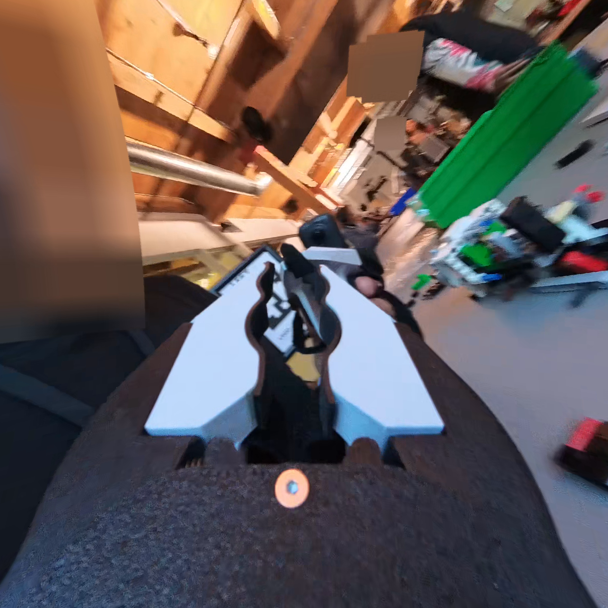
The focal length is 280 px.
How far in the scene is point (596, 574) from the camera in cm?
9.6

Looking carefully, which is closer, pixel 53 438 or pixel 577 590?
pixel 577 590

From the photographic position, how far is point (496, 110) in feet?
1.476

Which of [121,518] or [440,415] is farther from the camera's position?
[440,415]

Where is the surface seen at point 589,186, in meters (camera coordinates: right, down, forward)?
(0.264, -0.109, 0.263)

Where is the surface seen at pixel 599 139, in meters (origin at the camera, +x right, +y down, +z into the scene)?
(0.324, -0.181, 0.310)

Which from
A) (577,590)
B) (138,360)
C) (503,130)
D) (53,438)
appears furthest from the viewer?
(503,130)

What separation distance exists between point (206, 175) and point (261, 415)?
3.392 metres

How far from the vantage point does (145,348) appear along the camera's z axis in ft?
0.821

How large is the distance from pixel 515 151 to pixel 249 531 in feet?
2.047

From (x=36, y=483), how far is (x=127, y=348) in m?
0.101

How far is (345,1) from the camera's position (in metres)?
3.359

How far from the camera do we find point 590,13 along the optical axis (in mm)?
2260

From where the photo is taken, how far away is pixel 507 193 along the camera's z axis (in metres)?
0.450

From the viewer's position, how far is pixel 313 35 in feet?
11.079

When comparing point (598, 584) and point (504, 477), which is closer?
point (504, 477)

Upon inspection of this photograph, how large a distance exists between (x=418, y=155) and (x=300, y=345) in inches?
113.79

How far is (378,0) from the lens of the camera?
3.383 meters

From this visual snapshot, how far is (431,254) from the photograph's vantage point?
0.563 m

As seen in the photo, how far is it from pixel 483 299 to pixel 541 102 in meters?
0.401

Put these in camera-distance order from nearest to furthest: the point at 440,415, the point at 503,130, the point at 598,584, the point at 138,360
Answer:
1. the point at 440,415
2. the point at 598,584
3. the point at 138,360
4. the point at 503,130

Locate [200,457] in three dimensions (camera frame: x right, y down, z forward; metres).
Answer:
(-0.024, 0.035, 0.064)

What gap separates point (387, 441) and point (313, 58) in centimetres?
475.0
